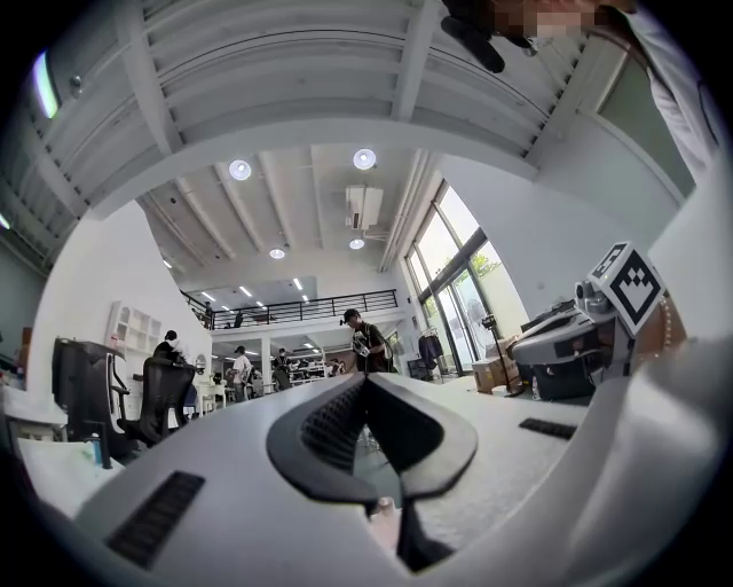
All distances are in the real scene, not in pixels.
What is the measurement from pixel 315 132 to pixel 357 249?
674.6 cm

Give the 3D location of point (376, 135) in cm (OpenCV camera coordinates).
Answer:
(8.9, -118.0, 105.9)

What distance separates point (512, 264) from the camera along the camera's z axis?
2163mm

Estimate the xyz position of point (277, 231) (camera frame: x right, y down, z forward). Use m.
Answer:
(-3.421, -2.305, 6.169)

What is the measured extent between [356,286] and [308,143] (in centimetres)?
610.1

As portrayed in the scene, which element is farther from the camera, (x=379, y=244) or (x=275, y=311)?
(x=379, y=244)

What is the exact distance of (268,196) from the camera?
4818 millimetres

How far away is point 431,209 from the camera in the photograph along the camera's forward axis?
4659mm

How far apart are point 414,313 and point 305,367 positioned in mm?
4413

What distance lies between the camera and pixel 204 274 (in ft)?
19.452

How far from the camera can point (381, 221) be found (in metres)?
6.437

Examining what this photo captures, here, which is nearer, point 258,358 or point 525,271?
point 525,271

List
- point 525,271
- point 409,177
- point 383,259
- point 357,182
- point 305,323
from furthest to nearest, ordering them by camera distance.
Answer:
point 383,259 → point 305,323 → point 357,182 → point 409,177 → point 525,271

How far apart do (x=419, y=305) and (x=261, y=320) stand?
241.37 inches

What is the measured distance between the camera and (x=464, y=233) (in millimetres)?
3544

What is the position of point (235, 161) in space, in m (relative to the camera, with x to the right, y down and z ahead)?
(-2.779, -2.765, 2.654)

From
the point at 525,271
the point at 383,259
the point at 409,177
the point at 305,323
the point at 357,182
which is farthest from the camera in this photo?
the point at 383,259

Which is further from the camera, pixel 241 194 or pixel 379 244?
pixel 379 244

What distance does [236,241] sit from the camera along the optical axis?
19.317 ft

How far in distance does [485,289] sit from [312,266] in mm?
6199

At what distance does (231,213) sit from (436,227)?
22.103 ft

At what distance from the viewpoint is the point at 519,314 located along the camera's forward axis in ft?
7.807

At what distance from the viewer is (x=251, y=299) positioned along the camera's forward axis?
289.01 inches
